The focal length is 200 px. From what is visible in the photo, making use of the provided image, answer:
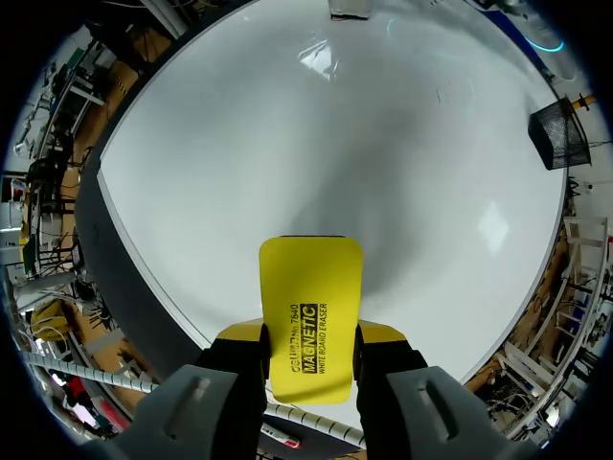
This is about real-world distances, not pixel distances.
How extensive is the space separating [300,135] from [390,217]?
0.094m

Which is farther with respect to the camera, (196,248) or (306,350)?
(196,248)

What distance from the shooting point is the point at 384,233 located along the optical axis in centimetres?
14.5

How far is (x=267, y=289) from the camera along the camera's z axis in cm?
8.8

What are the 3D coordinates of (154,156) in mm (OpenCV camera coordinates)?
(-167, -83, 155)

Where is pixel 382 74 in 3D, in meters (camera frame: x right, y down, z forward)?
(0.067, -0.151, 0.136)

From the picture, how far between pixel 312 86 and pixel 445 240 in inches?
6.81

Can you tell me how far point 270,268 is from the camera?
8.7 centimetres

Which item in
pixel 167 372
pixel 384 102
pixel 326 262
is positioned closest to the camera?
pixel 326 262

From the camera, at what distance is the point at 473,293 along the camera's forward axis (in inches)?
5.56

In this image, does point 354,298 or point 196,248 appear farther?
point 196,248

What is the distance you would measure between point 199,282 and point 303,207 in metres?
0.112

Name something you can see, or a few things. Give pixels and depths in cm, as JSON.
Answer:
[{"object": "eraser", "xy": [311, 307], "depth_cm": 8.7}]

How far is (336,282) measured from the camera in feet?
0.284

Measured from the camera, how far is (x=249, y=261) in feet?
0.500

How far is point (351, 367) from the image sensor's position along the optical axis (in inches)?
3.42

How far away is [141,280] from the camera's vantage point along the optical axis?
16.3cm

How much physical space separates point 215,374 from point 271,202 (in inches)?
4.77
